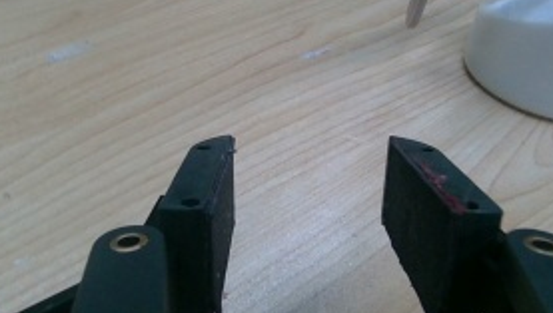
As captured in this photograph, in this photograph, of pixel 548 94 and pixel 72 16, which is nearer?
pixel 548 94

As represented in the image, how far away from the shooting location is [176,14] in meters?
0.246

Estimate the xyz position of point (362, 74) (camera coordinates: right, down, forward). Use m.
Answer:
(0.041, -0.039, 0.208)

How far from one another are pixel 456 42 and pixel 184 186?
19.7 centimetres

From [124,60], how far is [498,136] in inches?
6.88

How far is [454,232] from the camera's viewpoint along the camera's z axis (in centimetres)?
7.2

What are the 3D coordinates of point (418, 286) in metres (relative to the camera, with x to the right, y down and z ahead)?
(0.028, 0.026, 0.087)

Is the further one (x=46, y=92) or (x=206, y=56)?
(x=206, y=56)

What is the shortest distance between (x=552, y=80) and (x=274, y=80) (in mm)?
116

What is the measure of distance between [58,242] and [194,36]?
5.13 inches

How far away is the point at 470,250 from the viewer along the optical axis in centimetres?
7.3

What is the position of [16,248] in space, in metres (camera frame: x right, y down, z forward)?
(-0.085, 0.030, 0.140)

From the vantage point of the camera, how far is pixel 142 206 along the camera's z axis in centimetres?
15.3

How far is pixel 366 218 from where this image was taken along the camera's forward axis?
5.92 inches

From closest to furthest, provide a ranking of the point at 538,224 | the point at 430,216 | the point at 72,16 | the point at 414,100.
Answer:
the point at 430,216
the point at 538,224
the point at 414,100
the point at 72,16

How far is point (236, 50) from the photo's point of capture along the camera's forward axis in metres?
0.221

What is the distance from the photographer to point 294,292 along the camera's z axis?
13.2cm

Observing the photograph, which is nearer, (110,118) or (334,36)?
(110,118)

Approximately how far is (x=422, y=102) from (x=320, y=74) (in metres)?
0.048

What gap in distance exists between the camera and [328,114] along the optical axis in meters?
0.188

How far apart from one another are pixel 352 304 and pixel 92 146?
0.116 metres

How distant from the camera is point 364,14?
0.248 m

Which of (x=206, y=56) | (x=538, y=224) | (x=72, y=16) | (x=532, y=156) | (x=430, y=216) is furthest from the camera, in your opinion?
(x=72, y=16)
